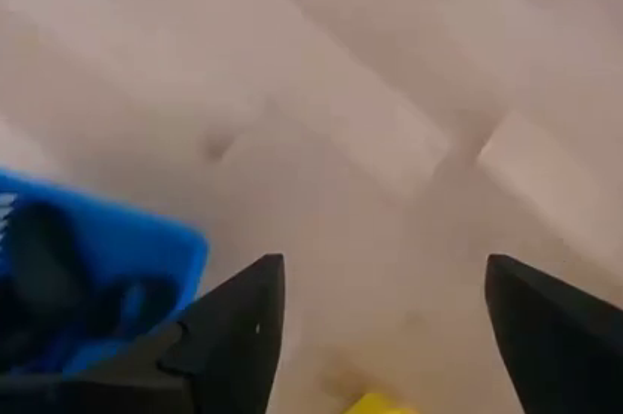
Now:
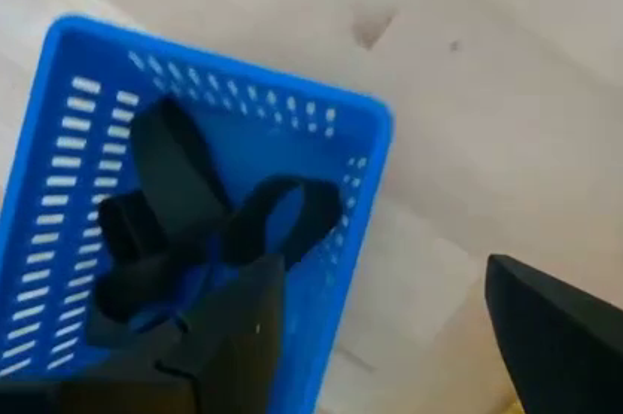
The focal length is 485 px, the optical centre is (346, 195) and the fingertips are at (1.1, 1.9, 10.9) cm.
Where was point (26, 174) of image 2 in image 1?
out of view
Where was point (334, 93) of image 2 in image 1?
[162, 225]
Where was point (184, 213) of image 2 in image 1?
[50, 298]
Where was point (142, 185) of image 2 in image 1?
[14, 272]
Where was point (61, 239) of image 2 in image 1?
out of view
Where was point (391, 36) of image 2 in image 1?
[233, 151]
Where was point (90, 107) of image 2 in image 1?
out of view
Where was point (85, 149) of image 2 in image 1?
out of view
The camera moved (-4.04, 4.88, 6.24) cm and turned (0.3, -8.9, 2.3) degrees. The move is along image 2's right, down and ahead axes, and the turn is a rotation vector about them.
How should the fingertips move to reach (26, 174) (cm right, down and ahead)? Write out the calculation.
In image 1: out of view, so can't triangulate
Depth ≈ 15.5 cm
Right of the camera ≈ -10.4 cm
Down from the camera ≈ -0.6 cm
Offset = (right, down, depth) - fingertips = (-10.4, -0.6, 15.5) - (1.1, 1.9, 10.9) = (-11.5, -2.5, 4.6) cm
Is that point where the fingertips would close? no
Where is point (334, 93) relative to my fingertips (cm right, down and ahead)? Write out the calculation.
In image 1: (162, 225)
Lens distortion: small
Without the rotation = (162, 225) rotated by (-0.3, 8.9, -2.3) degrees = (245, 232)
Shift in y = 232 - 93 = 139 px
Pixels from centre = 232 - 195 = 37 px
Depth = (focal length × move down - pixels from centre × move ahead) / shift = (485 × 4.88 - 37 × 6.24) / 139 = (2366.8 - 230.88) / 139 = 2135.92 / 139 = 15.4 cm
Right of the camera = (x - centre x) × depth / focal length = (334 - 346) × 15.4 / 485 = -0.4 cm
Down from the camera = (y - centre y) × depth / focal length = (93 - 195) × 15.4 / 485 = -3.2 cm
Offset = (right, down, depth) - fingertips = (-0.4, -3.2, 15.4) - (1.1, 1.9, 10.9) = (-1.5, -5.1, 4.5) cm
Is that point where the fingertips would close? no
